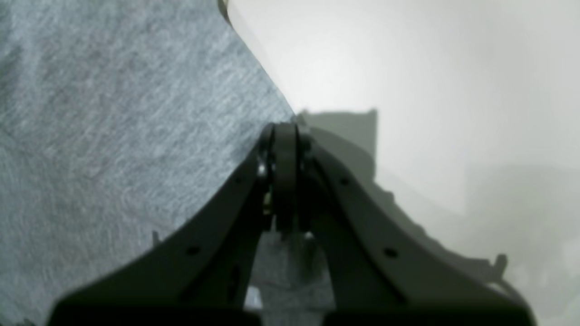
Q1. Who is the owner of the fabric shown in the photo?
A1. The owner of the fabric cannot be determined from the photo.

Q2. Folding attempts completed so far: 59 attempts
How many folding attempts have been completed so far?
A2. A total of 59 attempts have been completed so far.

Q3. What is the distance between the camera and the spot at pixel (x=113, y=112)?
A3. That's 12.6cm.

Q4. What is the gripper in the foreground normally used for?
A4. Grasping and holding objects

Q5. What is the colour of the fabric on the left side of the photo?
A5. Grey

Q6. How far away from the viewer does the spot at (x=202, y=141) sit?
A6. It's about 12.4cm away.

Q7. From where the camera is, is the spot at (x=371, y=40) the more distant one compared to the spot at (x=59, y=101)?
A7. No.

